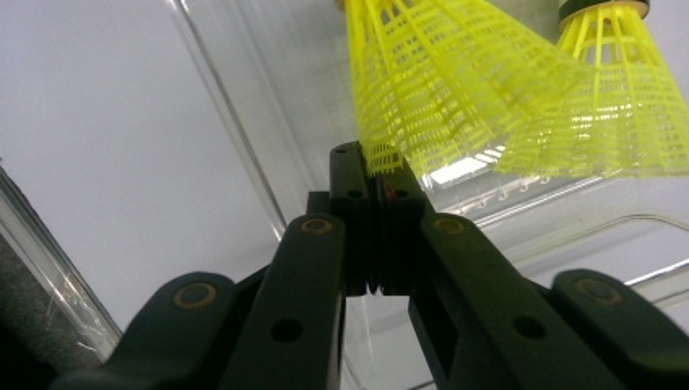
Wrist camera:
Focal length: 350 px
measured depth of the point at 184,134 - 14.6 centimeters
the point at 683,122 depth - 10.7 centimeters
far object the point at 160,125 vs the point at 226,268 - The point at 226,268
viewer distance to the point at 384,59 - 9.4 centimeters
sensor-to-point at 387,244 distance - 8.7 centimeters
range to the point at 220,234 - 16.1 centimeters
